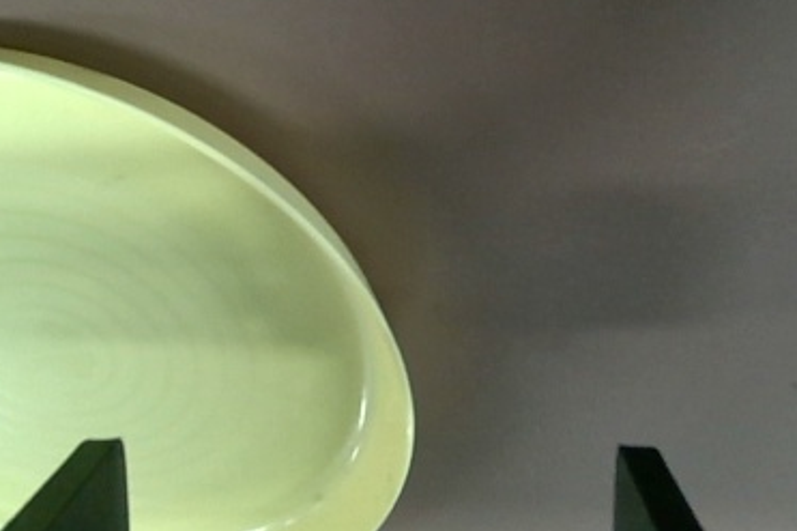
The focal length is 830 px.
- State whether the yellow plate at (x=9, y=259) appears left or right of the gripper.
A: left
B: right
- A
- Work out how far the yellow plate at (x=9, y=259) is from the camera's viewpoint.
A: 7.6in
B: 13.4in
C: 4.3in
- A
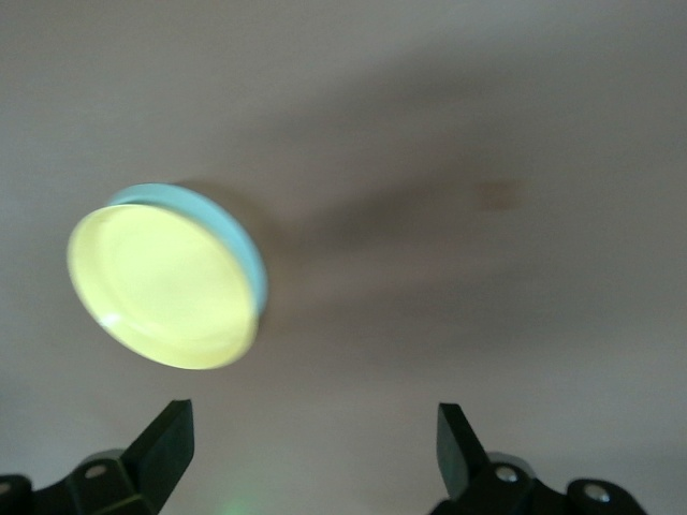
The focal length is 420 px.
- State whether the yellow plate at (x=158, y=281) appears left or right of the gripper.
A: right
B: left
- B
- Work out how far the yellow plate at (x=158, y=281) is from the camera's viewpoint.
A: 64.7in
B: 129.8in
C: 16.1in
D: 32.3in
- C
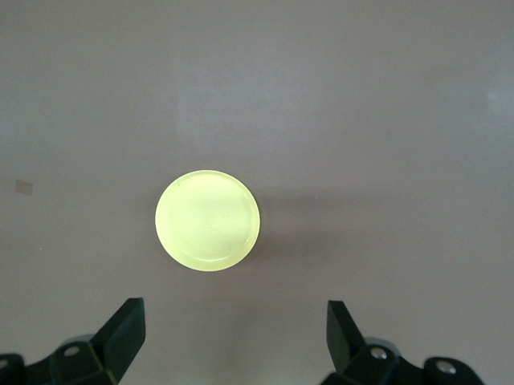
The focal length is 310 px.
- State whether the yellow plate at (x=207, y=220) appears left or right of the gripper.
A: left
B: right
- A
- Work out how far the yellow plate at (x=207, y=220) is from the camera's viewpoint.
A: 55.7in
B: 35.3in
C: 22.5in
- C
